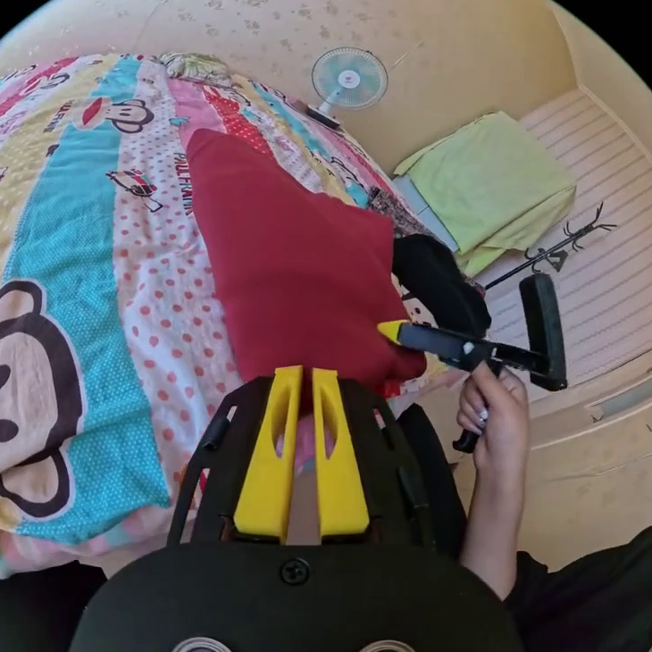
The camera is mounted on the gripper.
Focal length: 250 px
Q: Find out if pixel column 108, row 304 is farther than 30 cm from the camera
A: no
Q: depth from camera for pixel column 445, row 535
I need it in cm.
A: roughly 28.5 cm
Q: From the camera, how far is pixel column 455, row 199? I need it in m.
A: roughly 1.903 m
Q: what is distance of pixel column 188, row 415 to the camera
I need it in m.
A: roughly 0.175 m
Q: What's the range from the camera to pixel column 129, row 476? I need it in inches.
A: roughly 4.9 in
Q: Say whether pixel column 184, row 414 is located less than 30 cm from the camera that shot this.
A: yes
